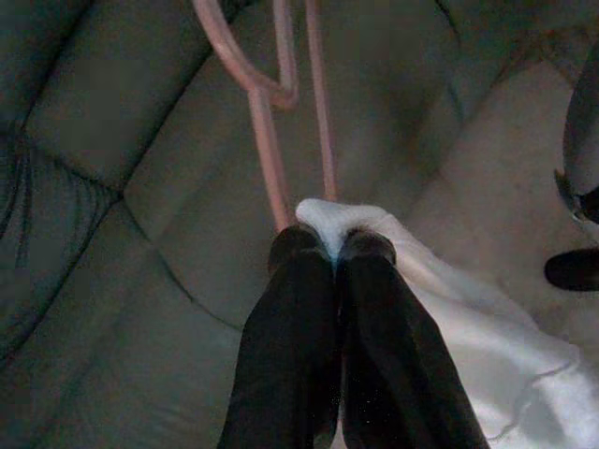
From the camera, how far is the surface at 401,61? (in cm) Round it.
Looks like 51 cm.
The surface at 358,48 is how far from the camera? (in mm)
That's 506 mm.
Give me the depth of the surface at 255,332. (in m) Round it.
The surface at 255,332 sits about 0.06 m away.
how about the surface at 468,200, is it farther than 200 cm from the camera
no
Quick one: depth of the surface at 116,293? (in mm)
Roughly 627 mm from the viewpoint.
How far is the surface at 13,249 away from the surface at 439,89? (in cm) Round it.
It comes to 84 cm.
